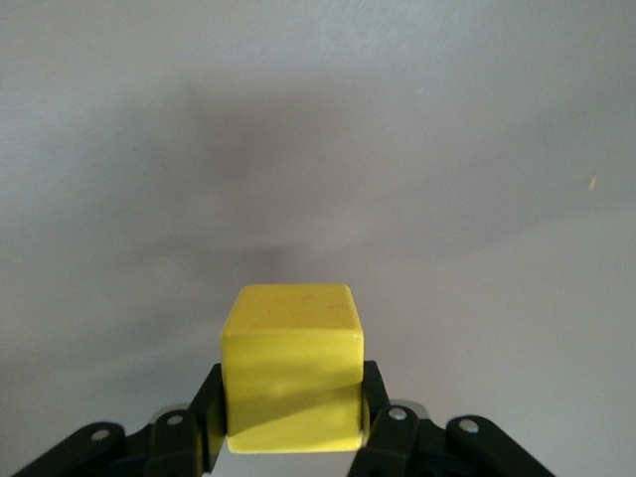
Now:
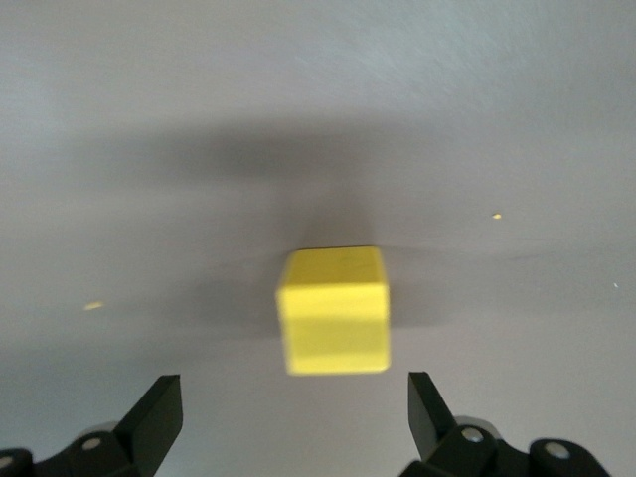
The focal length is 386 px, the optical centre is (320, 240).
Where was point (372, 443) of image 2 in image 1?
[500, 399]
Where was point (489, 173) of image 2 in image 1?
[587, 159]
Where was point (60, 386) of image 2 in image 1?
hidden
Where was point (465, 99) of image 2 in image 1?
[562, 102]
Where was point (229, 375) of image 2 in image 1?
hidden
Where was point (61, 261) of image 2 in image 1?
[217, 309]
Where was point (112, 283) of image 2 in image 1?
hidden
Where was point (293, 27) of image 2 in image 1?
[408, 72]
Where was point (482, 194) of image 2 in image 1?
[582, 177]
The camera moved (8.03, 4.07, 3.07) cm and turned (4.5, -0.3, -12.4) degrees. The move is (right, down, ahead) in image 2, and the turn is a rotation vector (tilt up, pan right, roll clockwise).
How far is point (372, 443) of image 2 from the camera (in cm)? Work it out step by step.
Match in image 1: (500, 399)
Lens distortion: small
Without the rotation = (500, 399) rotated by (-4.5, 0.3, 12.4) degrees = (466, 473)
Shift in x = 466 − 372 = 94 px
Pixels from centre = 466 − 320 = 146 px
Depth = (focal length × move right − pixels from centre × move ahead) / shift = (386 × 8.03 − 146 × 3.07) / 94 = (3099.58 − 448.22) / 94 = 2651.36 / 94 = 28.2 cm
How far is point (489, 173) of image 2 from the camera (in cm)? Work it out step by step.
Match in image 1: (587, 159)
Lens distortion: small
Without the rotation = (587, 159) rotated by (-4.5, 0.3, 12.4) degrees = (596, 249)
Shift in x = 596 − 489 = 107 px
Pixels from centre = 596 − 320 = 276 px
Depth = (focal length × move right − pixels from centre × move ahead) / shift = (386 × 8.03 − 276 × 3.07) / 107 = (3099.58 − 847.32) / 107 = 2252.26 / 107 = 21.0 cm
